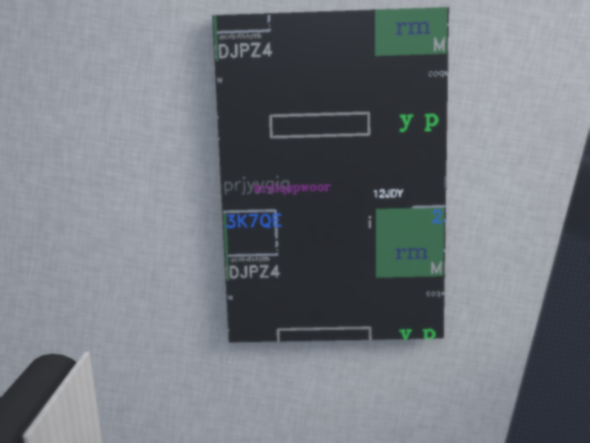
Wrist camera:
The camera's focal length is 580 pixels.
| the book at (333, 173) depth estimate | 38.2 centimetres |
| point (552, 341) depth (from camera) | 124.6 centimetres |
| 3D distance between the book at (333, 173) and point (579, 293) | 104.2 centimetres |
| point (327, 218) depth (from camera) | 38.7 centimetres |
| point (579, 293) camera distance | 122.7 centimetres |
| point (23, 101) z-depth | 39.3 centimetres |
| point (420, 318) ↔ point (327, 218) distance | 9.6 centimetres |
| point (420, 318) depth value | 39.8 centimetres |
